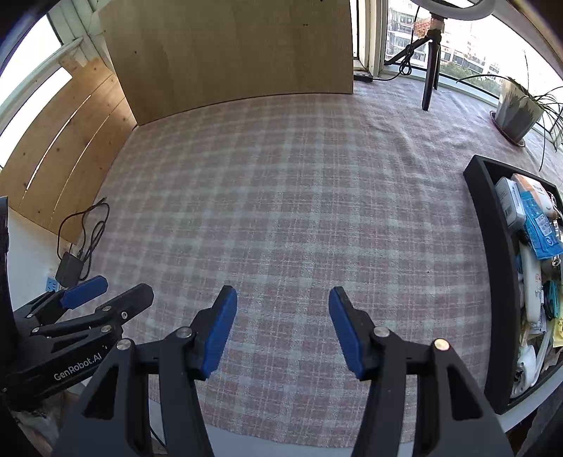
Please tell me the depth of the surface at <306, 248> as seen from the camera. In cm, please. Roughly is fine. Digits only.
23
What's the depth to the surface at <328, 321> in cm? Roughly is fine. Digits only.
20
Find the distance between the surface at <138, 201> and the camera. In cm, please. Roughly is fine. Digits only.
32
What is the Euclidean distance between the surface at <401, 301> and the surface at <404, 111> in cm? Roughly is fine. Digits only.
34
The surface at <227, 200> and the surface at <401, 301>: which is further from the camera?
surface at <227, 200>
